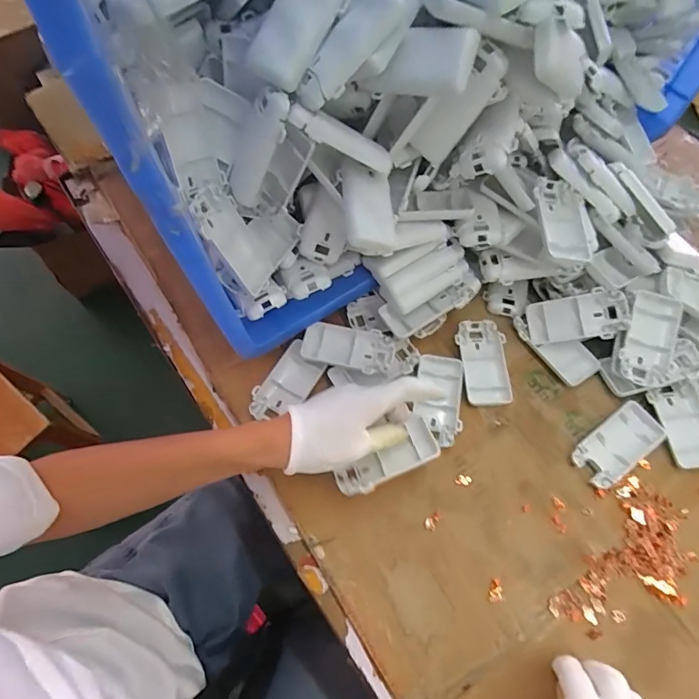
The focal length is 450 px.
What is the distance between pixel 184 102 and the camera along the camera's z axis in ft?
1.168

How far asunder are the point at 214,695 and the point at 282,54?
56.7cm

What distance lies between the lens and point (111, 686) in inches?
15.02

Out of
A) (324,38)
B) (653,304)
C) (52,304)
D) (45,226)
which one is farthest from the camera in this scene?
(52,304)

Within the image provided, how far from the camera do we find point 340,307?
48.6cm

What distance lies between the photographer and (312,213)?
431 millimetres

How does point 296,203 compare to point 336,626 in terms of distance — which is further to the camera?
point 296,203

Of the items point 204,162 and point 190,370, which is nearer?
point 204,162

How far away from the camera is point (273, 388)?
0.472 meters

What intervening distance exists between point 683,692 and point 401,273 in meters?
0.423

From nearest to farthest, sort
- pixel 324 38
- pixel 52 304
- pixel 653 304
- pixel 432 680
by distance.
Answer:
pixel 324 38 → pixel 432 680 → pixel 653 304 → pixel 52 304

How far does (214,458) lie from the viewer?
36.9cm

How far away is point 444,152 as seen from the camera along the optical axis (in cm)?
39.9

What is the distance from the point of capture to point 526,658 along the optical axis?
1.213 ft

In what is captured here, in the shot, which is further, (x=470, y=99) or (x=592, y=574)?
(x=592, y=574)

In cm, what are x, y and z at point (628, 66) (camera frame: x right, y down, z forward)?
(32.1, -32.6, 51.5)

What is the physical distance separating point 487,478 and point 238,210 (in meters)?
0.345

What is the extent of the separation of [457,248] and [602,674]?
1.240ft

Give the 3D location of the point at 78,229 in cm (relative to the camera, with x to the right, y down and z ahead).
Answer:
(-62.7, -27.6, 103.1)

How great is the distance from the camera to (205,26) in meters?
0.365

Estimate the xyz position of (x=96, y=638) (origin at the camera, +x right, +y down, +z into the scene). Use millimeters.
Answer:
(-228, 260, 402)

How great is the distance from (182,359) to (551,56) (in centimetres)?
43.1

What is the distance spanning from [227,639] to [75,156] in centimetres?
62.3
